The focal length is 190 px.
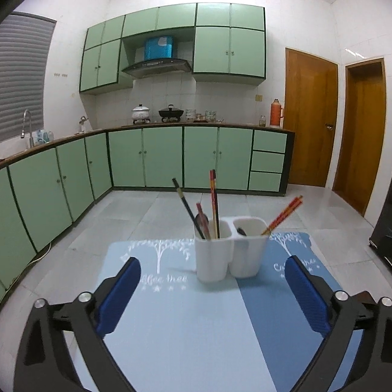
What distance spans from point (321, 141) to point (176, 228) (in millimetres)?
2348

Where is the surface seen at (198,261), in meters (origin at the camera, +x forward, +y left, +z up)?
(0.354, -0.004, -0.132)

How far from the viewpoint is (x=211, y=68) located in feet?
5.310

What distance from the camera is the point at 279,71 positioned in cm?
186.1

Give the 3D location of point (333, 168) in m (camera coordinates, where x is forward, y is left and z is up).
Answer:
(2.201, -2.064, 0.450)

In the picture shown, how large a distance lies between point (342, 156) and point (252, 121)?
1473 mm

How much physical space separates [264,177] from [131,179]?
1.556m

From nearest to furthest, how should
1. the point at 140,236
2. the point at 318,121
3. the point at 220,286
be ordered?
the point at 220,286 → the point at 140,236 → the point at 318,121

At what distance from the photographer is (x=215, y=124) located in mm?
1788

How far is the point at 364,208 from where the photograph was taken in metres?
1.517

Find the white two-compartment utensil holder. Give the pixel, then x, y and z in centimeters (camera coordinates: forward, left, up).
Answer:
(231,250), at (33.8, -6.6, -10.5)

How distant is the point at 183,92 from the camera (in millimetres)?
2149

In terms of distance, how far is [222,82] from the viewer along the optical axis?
2.042 meters

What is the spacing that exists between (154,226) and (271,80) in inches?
88.75

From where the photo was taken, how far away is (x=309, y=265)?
388 mm

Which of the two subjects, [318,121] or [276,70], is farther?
[318,121]

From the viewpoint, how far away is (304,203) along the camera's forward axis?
1.876m

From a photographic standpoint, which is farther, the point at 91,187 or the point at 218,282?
the point at 91,187
